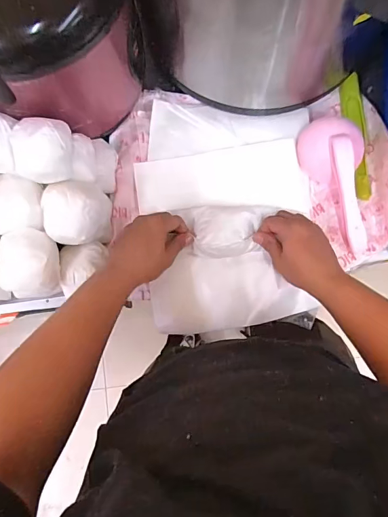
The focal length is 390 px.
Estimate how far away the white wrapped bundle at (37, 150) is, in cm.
47.2
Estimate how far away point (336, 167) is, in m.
0.530
